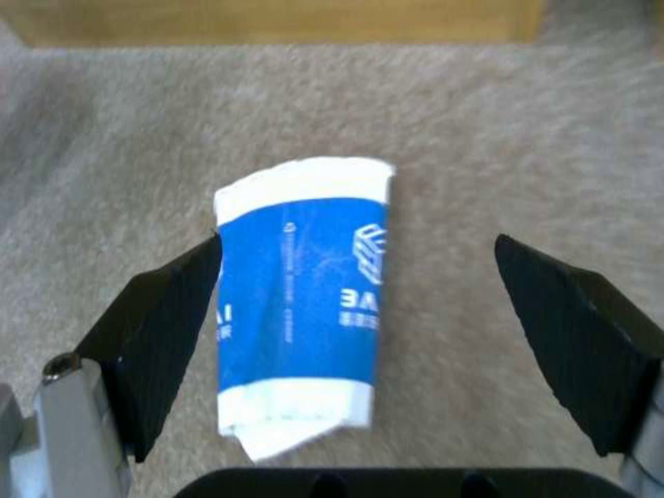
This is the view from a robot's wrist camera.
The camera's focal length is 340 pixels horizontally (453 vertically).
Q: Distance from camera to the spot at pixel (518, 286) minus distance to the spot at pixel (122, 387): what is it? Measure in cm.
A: 3.5 centimetres.
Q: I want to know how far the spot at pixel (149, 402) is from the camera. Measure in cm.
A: 8.1 centimetres.
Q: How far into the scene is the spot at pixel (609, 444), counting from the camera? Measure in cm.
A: 7.6 centimetres.
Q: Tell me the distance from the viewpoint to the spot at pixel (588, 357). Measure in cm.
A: 8.1 centimetres.
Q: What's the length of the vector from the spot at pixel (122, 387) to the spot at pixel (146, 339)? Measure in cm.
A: 1.0 centimetres.
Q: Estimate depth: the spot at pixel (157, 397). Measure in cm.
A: 8.4 centimetres.
